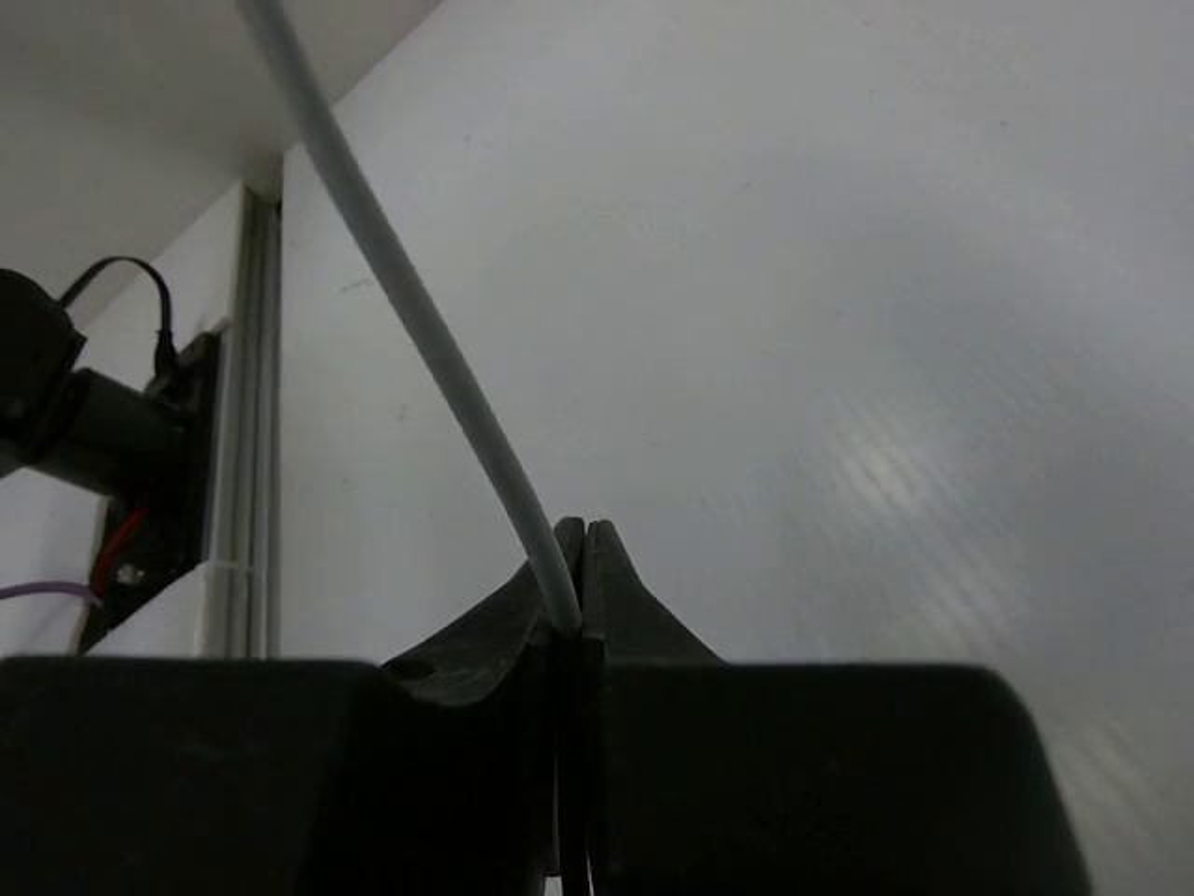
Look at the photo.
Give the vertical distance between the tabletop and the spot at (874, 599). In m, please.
Approx. 0.000 metres.
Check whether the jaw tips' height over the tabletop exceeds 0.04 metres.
Yep.
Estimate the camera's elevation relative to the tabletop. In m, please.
Approx. 0.185 metres.
